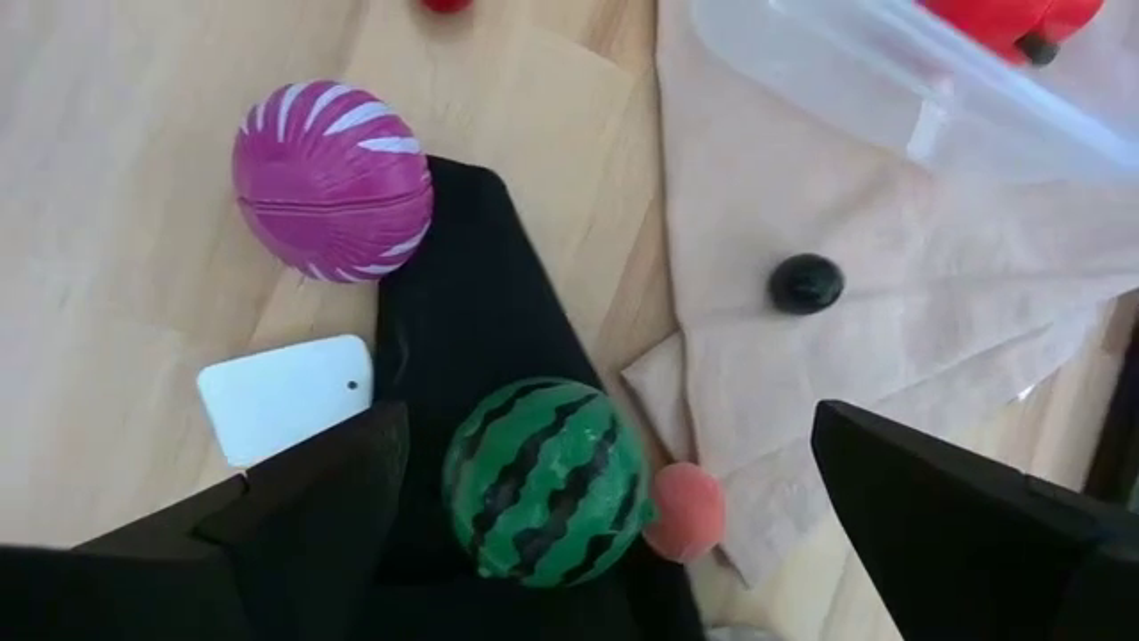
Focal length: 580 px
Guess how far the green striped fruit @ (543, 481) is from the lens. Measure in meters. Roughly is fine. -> Approximately 0.15 meters
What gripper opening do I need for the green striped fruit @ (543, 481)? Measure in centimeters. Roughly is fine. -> Approximately 6 centimeters
